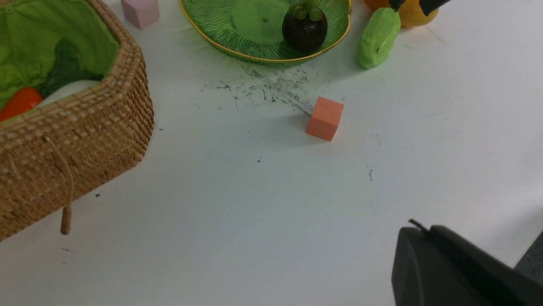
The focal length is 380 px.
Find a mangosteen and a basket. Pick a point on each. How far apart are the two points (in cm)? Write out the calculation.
Mangosteen: at (304, 21), depth: about 50.3 cm
Basket: at (76, 141), depth: about 33.3 cm
Offset in the image plane: about 26.6 cm
Depth offset = 50.3 - 33.3 = 17.0 cm
Distance = sqrt(offset in the image plane^2 + depth offset^2) = sqrt(26.6^2 + 17.0^2) = 31.6 cm
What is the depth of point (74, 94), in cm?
31.7
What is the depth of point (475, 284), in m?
0.086
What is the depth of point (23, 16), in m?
0.380
